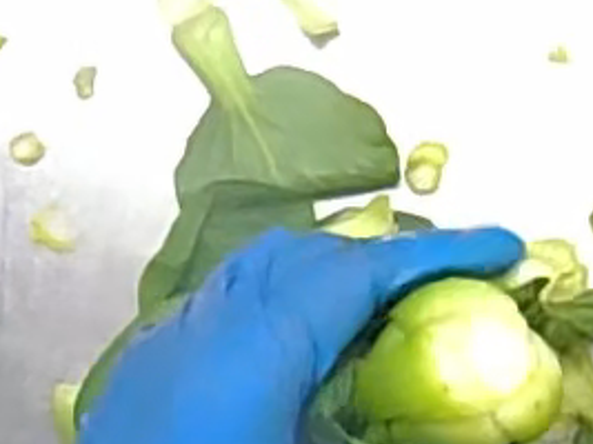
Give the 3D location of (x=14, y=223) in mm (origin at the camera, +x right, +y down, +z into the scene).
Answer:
(-102, 0, 457)

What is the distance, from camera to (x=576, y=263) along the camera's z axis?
431 mm

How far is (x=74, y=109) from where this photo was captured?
458 mm

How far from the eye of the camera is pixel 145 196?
451mm

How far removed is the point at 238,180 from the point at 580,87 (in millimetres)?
122

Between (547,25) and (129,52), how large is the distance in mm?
149

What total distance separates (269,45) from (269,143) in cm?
3.9

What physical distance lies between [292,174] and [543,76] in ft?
0.309

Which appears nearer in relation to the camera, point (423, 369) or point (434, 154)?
point (423, 369)

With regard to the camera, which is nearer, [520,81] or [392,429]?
[392,429]

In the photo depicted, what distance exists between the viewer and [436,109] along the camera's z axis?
449mm

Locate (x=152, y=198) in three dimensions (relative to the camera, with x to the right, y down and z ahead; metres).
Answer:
(-0.051, -0.008, 0.450)

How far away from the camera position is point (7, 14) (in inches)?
18.33

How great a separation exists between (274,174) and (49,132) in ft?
0.282

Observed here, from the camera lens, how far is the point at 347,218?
1.439 feet

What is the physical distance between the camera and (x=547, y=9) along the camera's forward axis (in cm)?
44.7

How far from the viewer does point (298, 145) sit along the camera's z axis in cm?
43.7

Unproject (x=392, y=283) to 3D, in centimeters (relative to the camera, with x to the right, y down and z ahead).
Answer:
(2.0, 1.3, 27.5)

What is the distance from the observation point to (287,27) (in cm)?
45.6

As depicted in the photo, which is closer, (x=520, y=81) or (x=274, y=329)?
(x=274, y=329)

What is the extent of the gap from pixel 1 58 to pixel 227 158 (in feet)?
0.317
